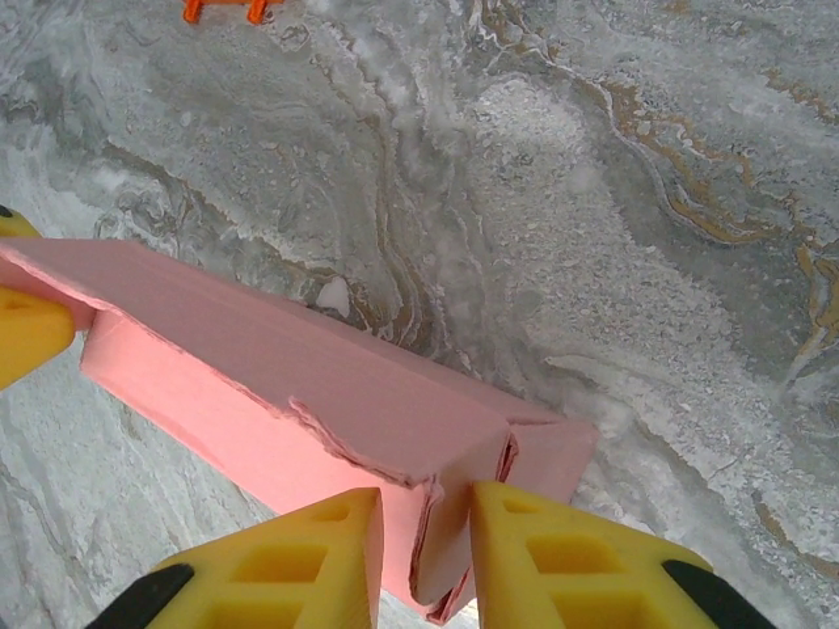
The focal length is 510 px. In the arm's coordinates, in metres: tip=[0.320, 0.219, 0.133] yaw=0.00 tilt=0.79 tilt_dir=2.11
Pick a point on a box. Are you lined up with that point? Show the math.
Box: pixel (328, 393)
Spot straight below the gripper: (427, 508)
Offset right in the image ≈ -0.018 m
Offset up in the image ≈ 0.022 m
Image right, in the arm's axes = (cos(yaw), sin(yaw)) = (cos(0.00), sin(0.00)) = (1.000, 0.000)
Image up, in the arm's axes = (-sin(yaw), cos(yaw)) = (0.000, 1.000)
Move = offset right * image right + offset up * image up = -0.018 * (1.000, 0.000) + 0.022 * (0.000, 1.000) = (-0.018, 0.022) m
New position = tip + move = (0.320, 0.219) + (-0.018, 0.022) = (0.302, 0.241) m
Length of the move = sqrt((-0.018)^2 + 0.022^2) = 0.028 m
Lined up (within 0.02 m)? 0.028 >= 0.02, so no
